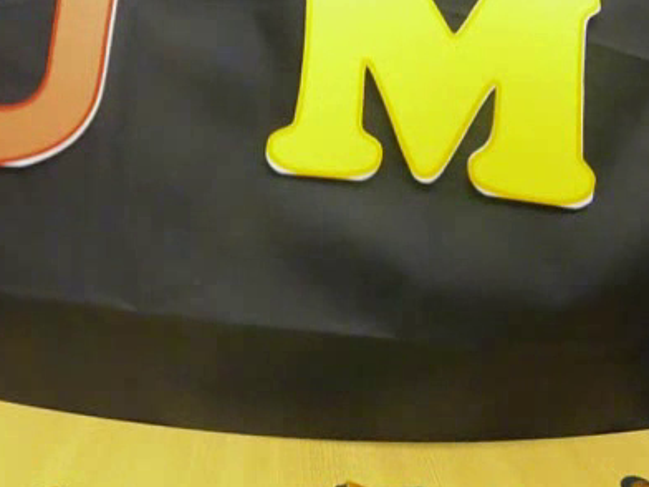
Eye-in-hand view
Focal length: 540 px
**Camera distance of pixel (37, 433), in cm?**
Depth: 46.6 centimeters.

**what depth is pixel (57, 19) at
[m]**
The camera is 0.451 meters from pixel (57, 19).

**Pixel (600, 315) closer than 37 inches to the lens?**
Yes.

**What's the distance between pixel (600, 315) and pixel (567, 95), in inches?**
Looks like 10.7 inches.

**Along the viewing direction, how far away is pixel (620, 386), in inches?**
About 22.6 inches.

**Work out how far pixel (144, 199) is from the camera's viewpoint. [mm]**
Estimated at 479 millimeters.

